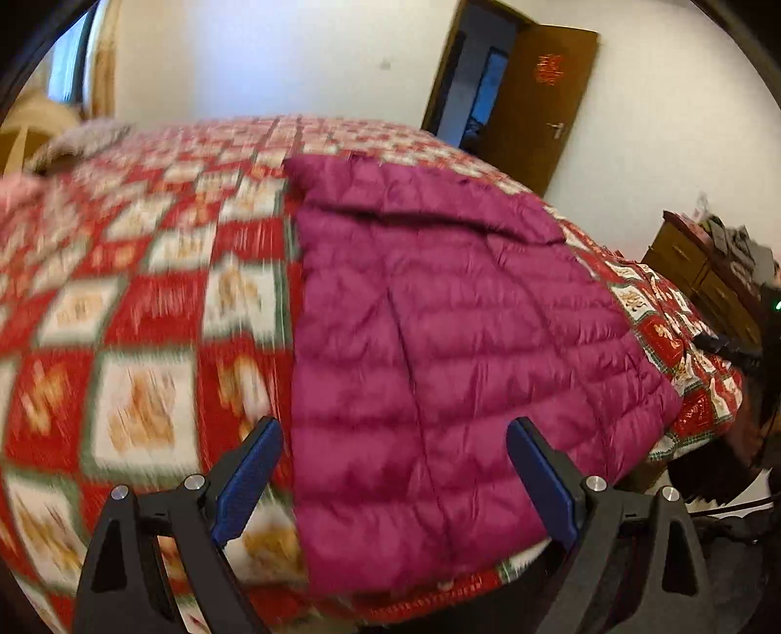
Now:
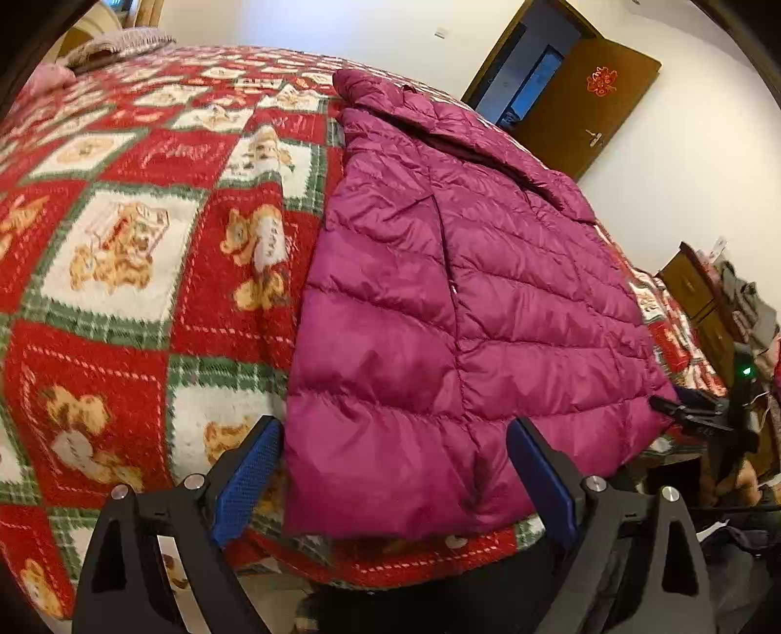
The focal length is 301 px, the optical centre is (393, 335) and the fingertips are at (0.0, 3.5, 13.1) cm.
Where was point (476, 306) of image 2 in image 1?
[434, 399]
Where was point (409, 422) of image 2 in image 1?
[386, 512]
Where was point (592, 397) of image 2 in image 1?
[561, 443]
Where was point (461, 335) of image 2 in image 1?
[424, 427]
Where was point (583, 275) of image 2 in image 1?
[551, 314]
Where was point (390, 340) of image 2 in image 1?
[362, 455]
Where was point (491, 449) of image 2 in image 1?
[459, 516]
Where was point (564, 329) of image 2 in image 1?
[527, 387]
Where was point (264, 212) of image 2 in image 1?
[242, 364]
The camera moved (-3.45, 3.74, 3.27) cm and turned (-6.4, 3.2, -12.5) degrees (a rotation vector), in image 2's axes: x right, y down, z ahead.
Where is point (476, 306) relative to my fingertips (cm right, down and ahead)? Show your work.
Match in image 1: (434, 399)
Lens distortion: small
Corrected for the turn = (434, 399) rotated by (6.4, -3.2, 12.5) degrees = (406, 370)
Shift in x = 406 - 476 = -70 px
Pixels from centre = 406 - 393 = 13 px
Depth = (focal length * move right - pixels from centre * move ahead) / shift = (301 * (-3.45) - 13 * 3.27) / (-70) = (-1038.45 - 42.51) / (-70) = -1080.96 / (-70) = 15.4 cm
Right of the camera ~ 4.4 cm
Down from the camera ~ -1.6 cm
From the fingertips = (right, down, depth) - fingertips = (4.4, -1.6, 15.4) - (0.0, 3.5, 13.1) = (4.4, -5.1, 2.3) cm
Would the fingertips close on that exact spot? no
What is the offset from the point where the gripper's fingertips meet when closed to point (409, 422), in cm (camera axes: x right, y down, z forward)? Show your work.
Match in image 1: (386, 512)
Lens distortion: too large to triangulate
Depth ~ 10.9 cm
Right of the camera = (x - centre x) * depth / focal length = (409 - 393) * 10.9 / 301 = 0.6 cm
Down from the camera = (y - centre y) * depth / focal length = (422 - 335) * 10.9 / 301 = 3.2 cm
From the fingertips = (right, down, depth) - fingertips = (0.6, 3.2, 10.9) - (0.0, 3.5, 13.1) = (0.6, -0.3, -2.2) cm
Would the fingertips close on that exact spot? yes
